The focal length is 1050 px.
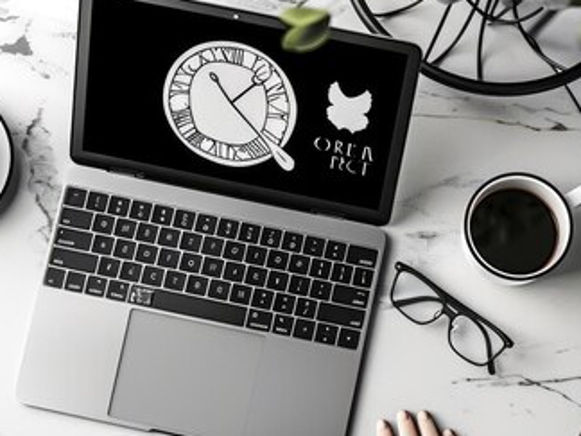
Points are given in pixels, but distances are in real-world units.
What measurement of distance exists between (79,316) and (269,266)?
205 millimetres

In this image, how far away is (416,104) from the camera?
1144 mm

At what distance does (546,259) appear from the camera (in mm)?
1091

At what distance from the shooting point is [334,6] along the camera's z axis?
45.3 inches

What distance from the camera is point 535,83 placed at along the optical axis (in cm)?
112

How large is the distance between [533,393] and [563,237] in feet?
0.54

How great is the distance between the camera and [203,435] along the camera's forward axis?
1071 mm

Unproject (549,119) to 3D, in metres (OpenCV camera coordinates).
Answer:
(0.28, -0.11, 1.16)

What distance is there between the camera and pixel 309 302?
3.59 ft

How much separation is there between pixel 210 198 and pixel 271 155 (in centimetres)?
8

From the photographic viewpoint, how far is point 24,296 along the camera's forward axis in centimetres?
109

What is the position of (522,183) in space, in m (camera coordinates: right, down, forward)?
(0.23, -0.03, 1.09)

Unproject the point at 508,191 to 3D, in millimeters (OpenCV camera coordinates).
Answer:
(222, -27, 1099)

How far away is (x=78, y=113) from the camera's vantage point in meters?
1.07

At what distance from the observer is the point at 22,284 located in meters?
1.09

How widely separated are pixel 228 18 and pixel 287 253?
25cm

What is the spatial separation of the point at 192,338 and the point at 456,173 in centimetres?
33

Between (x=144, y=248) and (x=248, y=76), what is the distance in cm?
21
